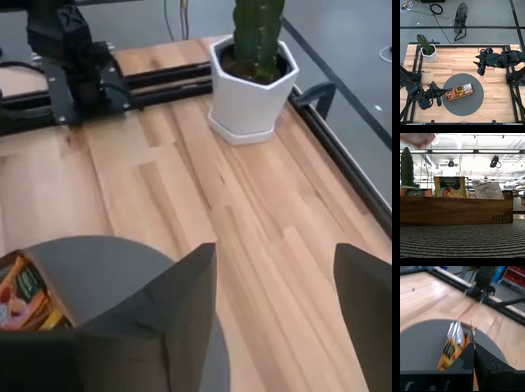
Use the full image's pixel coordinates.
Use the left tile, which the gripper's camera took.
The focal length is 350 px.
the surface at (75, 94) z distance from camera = 633 mm.
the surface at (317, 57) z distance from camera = 2220 mm.
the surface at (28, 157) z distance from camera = 604 mm.
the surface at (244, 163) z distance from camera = 601 mm.
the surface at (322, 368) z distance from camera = 414 mm.
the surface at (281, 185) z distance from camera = 574 mm.
